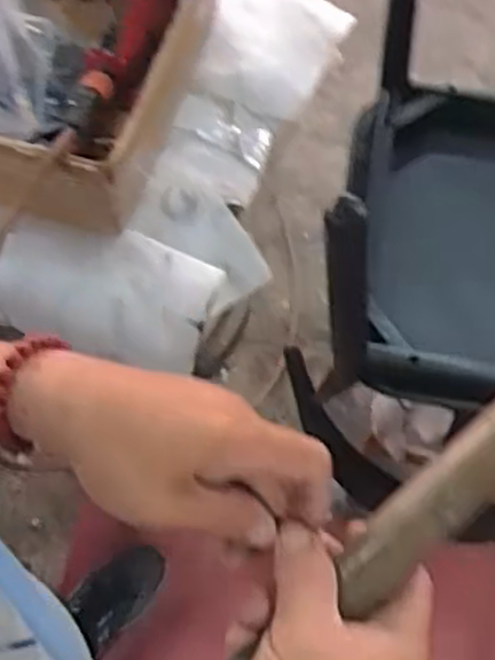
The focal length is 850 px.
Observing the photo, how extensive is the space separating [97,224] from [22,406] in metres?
0.429

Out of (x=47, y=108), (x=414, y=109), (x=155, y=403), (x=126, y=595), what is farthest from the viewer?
(x=126, y=595)

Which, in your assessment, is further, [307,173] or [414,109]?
[307,173]

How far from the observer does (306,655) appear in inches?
13.71

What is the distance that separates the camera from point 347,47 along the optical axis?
183.1cm

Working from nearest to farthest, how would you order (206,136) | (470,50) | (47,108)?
1. (47,108)
2. (206,136)
3. (470,50)

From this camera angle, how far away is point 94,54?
78.0cm

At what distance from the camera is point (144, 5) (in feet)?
2.745

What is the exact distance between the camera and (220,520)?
0.382m

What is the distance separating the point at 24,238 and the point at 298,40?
40.4 cm

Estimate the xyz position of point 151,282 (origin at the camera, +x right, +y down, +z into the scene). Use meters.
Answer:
(-0.089, -0.044, 0.799)

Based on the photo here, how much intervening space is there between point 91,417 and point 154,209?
493 millimetres

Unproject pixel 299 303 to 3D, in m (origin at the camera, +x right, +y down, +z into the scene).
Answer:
(0.096, -0.049, 1.552)

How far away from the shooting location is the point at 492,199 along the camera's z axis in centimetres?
103.5

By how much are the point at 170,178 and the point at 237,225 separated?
8.0 cm

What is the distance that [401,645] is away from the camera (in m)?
0.358

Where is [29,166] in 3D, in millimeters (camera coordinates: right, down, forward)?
(-196, -147, 775)

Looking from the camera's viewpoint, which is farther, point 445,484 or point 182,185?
point 182,185

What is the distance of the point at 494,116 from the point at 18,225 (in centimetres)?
58.4

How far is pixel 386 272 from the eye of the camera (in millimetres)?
1014

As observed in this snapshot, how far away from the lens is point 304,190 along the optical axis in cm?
162.2

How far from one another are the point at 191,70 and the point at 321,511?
58.5 centimetres
